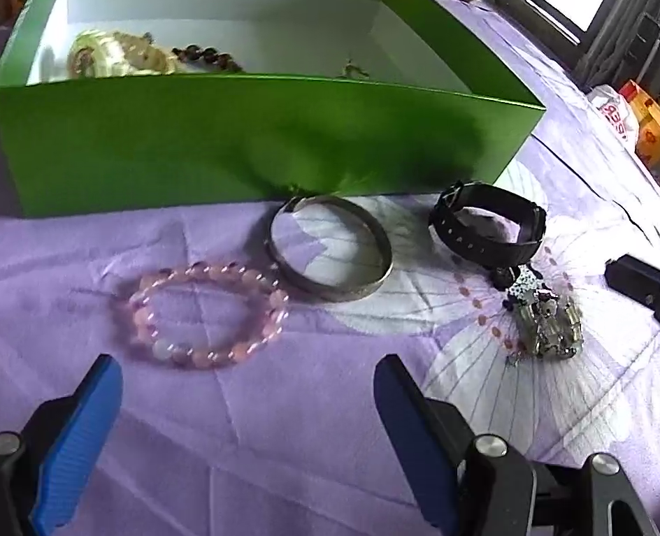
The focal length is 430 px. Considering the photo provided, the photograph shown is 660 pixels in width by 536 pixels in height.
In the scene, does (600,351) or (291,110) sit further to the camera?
(600,351)

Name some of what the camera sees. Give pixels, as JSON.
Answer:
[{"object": "pink bead bracelet", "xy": [208, 315]}, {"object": "metal bangle", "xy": [329, 247]}, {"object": "pale bracelet", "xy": [115, 52]}]

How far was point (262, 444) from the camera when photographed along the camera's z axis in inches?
5.71

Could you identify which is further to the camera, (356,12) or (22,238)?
(356,12)

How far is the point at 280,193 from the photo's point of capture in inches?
8.07

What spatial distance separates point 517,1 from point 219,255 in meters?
3.067

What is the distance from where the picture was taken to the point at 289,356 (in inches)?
6.60

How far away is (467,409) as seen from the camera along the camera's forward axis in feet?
0.593

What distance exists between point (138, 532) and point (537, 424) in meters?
0.184

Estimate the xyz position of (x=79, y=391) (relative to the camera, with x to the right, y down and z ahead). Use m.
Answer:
(-0.057, 0.030, 0.085)

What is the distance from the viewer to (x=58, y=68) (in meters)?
0.213

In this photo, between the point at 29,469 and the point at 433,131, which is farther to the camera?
the point at 433,131

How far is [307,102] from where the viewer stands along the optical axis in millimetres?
160

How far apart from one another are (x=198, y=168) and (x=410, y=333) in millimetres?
118

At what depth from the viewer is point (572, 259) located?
0.271 meters

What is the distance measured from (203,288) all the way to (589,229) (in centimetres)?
29.9

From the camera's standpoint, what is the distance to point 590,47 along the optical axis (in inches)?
77.76

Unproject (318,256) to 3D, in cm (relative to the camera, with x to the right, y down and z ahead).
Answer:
(-0.5, -0.6, 19.9)
